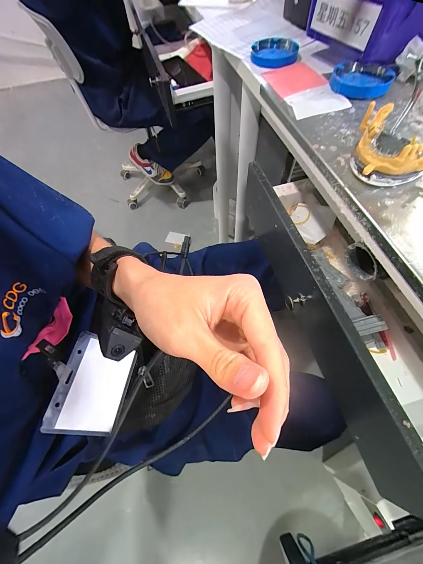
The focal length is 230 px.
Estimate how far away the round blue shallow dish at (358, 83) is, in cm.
32.3
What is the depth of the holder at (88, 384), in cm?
27.4
